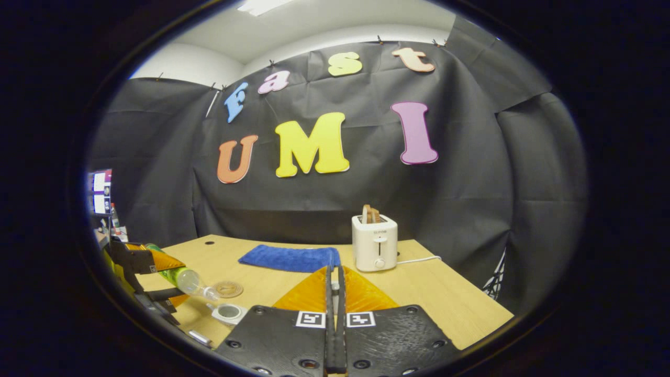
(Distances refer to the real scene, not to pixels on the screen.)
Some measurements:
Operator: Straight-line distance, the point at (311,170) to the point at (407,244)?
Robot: about 0.509 m
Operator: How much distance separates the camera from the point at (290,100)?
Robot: about 0.716 m
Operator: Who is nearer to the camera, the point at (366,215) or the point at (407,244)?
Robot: the point at (366,215)
